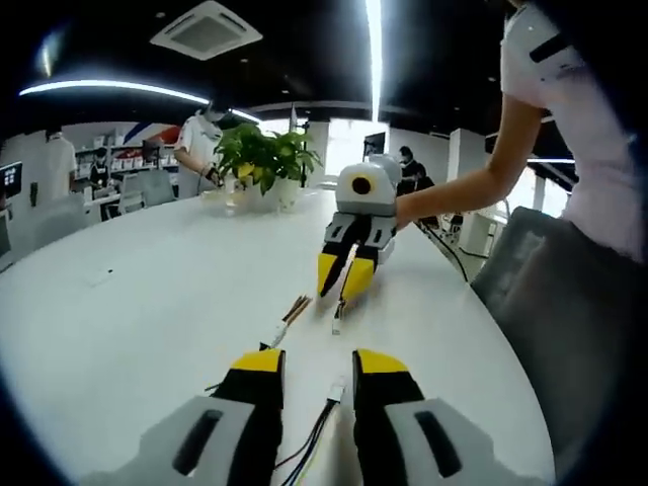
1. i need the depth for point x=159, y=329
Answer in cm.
15.6 centimetres.
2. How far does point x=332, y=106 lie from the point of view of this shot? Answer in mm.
4749 millimetres.
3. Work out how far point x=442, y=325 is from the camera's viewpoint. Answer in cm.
20.8 centimetres.
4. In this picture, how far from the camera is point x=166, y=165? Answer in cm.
401.4 centimetres.
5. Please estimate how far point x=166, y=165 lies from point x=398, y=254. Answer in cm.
587.3 centimetres.
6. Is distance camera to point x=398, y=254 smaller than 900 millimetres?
Yep.
